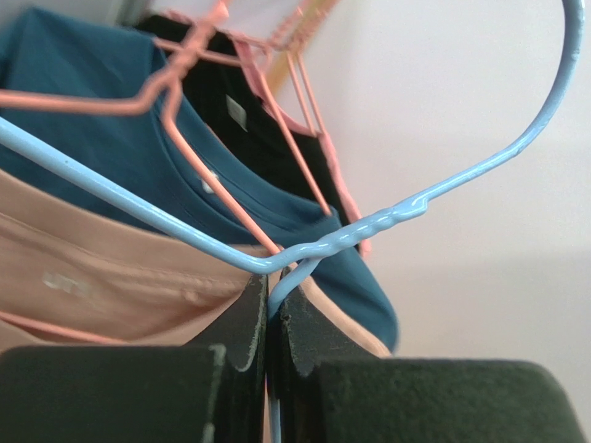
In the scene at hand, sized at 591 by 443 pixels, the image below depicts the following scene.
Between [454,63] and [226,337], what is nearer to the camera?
[226,337]

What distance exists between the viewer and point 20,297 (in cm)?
18.5

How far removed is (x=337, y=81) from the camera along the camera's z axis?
56.8cm

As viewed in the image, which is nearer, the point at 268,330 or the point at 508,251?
the point at 268,330

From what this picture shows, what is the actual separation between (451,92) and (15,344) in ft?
1.883

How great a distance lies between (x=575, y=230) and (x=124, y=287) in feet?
2.278

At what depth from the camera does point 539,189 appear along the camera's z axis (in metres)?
0.622

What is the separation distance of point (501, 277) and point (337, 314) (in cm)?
56.5

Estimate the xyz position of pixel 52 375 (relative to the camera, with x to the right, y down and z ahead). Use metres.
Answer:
(-0.020, 0.012, 0.031)

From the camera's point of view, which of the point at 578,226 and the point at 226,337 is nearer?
the point at 226,337

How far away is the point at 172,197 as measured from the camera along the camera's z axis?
0.316m

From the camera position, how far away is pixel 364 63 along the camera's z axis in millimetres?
555

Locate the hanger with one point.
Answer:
(357,231)

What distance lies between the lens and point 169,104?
0.304m

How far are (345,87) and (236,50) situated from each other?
189mm

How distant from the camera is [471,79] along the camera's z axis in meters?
0.559

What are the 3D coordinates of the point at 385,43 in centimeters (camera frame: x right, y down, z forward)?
(11.9, -23.9, 54.2)

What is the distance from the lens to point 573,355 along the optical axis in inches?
29.51
